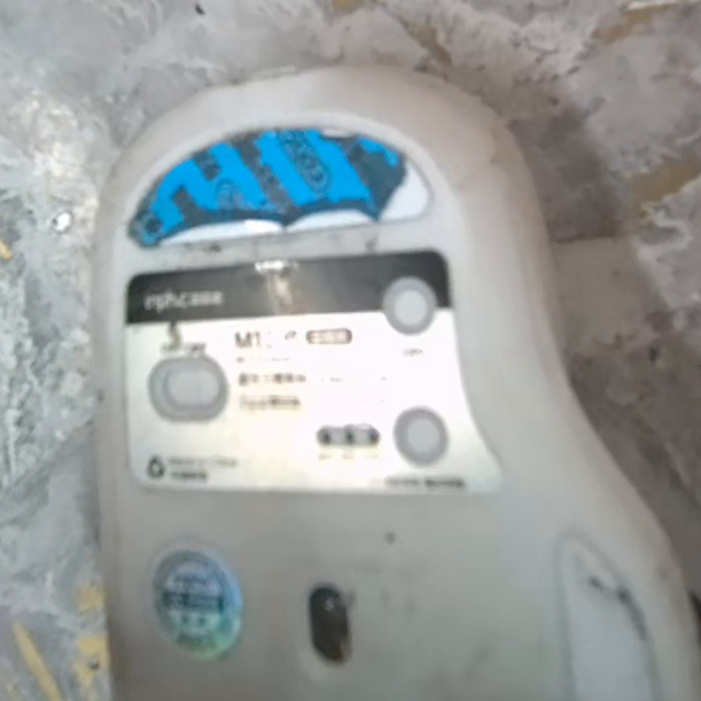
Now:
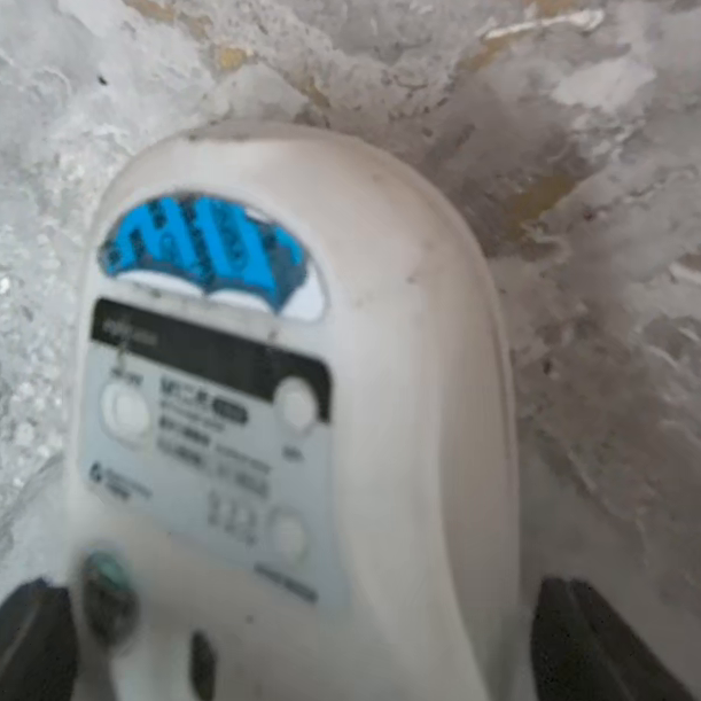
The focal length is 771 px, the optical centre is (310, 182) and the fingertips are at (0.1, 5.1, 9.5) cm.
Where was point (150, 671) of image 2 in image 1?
[267, 653]
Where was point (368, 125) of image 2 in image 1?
[491, 87]
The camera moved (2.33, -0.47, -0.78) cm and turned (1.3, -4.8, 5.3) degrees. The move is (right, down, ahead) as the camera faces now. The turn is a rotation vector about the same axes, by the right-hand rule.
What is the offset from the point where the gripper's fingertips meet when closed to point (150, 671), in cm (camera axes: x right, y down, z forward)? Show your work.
Same point in image 1: (267, 653)
Lens distortion: small
Corrected for the turn = (267, 653) rotated by (-1.3, 4.8, -5.3) degrees = (377, 677)
Disparity in x = 377 - 150 = 227 px
Pixels from centre = 377 - 310 = 67 px
Depth = (focal length * move right - pixels from centre * move ahead) / disparity = (771 * 2.33 - 67 * (-0.78)) / 227 = (1796.43 - (-52.26)) / 227 = 1848.69 / 227 = 8.1 cm
Right of the camera ≈ -1.7 cm
Down from the camera ≈ 4.8 cm
From the fingertips = (right, down, depth) - fingertips = (-1.7, 4.8, 8.1) - (0.1, 5.1, 9.5) = (-1.8, -0.3, -1.4) cm
If I closed now, would that point be between the fingertips? yes
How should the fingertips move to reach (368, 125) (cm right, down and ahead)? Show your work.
Same point in image 1: (491, 87)
Lens distortion: small
Corrected for the turn = (491, 87) rotated by (-1.3, 4.8, -5.3) degrees = (551, 83)
Disparity in x = 551 - 368 = 183 px
Pixels from centre = 551 - 310 = 241 px
Depth = (focal length * move right - pixels from centre * move ahead) / disparity = (771 * 2.33 - 241 * (-0.78)) / 183 = (1796.43 - (-187.98)) / 183 = 1984.41 / 183 = 10.8 cm
Right of the camera = (x - centre x) * depth / focal length = (368 - 310) * 10.8 / 771 = 0.8 cm
Down from the camera = (y - centre y) * depth / focal length = (125 - 182) * 10.8 / 771 = -0.8 cm
From the fingertips = (right, down, depth) - fingertips = (0.8, -0.8, 10.8) - (0.1, 5.1, 9.5) = (0.7, -5.9, 1.3) cm
If I closed now, would that point be between the fingertips? no
